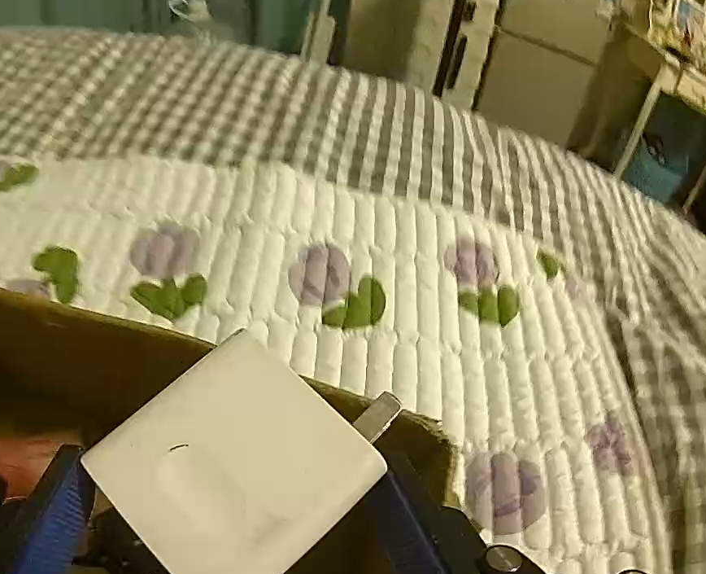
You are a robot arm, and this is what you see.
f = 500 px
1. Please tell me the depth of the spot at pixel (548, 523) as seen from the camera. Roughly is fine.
22 cm
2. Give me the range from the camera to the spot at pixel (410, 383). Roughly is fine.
28 cm
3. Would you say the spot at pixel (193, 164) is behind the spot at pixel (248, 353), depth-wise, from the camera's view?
yes
